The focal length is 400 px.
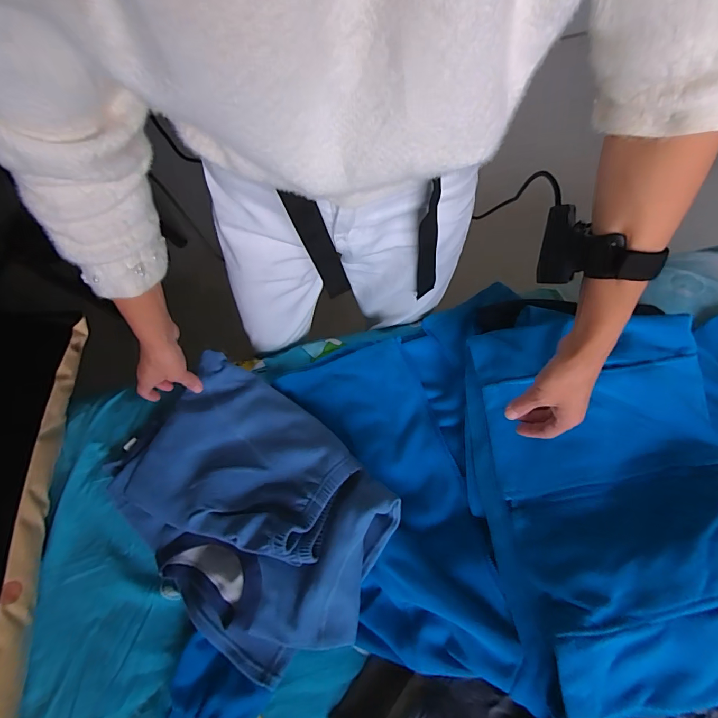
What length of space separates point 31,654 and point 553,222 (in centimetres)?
82.4

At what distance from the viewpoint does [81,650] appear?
1.784 feet

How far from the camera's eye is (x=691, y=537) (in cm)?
42.7

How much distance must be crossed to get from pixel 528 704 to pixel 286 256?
60.5 centimetres

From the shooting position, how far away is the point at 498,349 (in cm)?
58.8

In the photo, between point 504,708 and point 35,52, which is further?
point 504,708

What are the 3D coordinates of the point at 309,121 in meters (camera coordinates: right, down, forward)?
(-0.030, -0.142, 0.238)

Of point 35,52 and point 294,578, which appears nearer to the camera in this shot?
point 35,52

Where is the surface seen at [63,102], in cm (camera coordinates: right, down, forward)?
(-18.1, -15.7, 24.3)

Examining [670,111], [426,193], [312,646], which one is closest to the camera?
[670,111]

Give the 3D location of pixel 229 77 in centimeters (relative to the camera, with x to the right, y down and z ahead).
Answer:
(-6.2, -13.6, 19.2)

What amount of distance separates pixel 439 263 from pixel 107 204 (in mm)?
389

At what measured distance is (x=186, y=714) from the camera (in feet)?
1.60

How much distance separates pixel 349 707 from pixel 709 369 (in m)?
0.68

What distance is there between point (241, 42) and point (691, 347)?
619mm

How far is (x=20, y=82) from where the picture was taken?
0.730 feet

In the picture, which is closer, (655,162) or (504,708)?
(655,162)

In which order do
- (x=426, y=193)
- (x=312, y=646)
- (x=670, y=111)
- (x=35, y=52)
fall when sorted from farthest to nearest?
(x=312, y=646) > (x=426, y=193) > (x=670, y=111) > (x=35, y=52)

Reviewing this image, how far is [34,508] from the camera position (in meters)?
0.55

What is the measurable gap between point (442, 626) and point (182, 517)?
1.223 feet

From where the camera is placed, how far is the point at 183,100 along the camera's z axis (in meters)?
0.21

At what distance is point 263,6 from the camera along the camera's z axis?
0.17 metres

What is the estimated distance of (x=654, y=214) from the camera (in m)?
0.29
